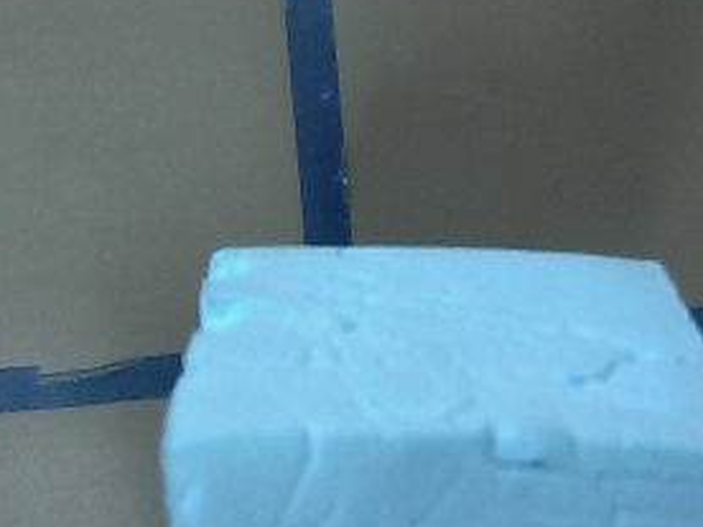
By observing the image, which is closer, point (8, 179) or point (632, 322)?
point (632, 322)

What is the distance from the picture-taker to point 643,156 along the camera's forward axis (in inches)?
9.82

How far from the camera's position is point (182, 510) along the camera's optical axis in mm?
121

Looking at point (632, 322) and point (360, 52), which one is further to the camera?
point (360, 52)

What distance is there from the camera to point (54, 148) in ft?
0.81

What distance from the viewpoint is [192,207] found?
9.85 inches

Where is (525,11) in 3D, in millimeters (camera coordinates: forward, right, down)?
(241, 36, -52)

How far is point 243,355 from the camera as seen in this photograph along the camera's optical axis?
134mm

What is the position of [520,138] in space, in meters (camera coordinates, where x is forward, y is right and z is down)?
(0.248, 0.036, -0.026)

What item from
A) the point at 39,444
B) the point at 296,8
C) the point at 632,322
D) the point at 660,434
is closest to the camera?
the point at 660,434

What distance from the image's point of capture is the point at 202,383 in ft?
0.42

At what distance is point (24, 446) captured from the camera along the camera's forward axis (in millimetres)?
263

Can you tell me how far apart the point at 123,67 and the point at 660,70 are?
0.11 meters

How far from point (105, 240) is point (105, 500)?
0.06m

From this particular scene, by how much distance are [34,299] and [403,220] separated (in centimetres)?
8.1

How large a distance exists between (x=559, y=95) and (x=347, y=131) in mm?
45

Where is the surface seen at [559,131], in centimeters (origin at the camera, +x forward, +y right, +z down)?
(24.8, 4.4, -2.8)

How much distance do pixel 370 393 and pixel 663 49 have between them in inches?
5.70

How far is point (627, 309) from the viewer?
5.81 inches

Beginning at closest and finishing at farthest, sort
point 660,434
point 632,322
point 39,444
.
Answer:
point 660,434 → point 632,322 → point 39,444

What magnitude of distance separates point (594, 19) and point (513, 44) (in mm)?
18

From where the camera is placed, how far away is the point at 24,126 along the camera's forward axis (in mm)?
245

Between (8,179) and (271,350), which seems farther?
(8,179)
